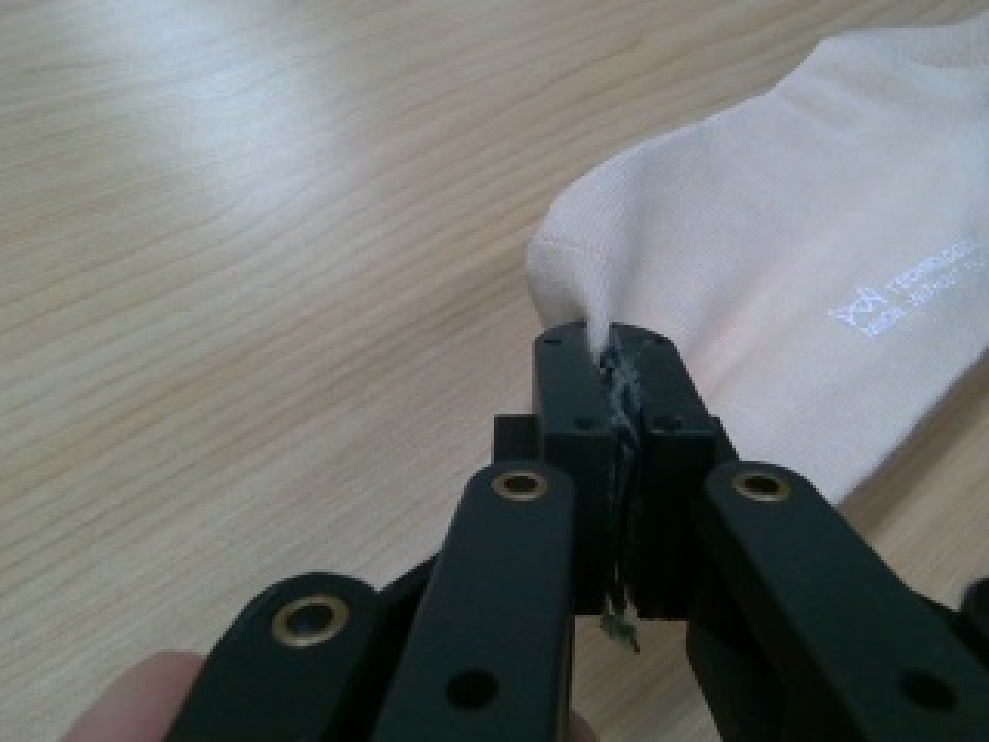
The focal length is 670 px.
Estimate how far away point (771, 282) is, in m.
0.146
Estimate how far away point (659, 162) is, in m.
0.137
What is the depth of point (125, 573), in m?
0.128
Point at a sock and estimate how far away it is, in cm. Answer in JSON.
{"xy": [885, 214], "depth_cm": 15.5}
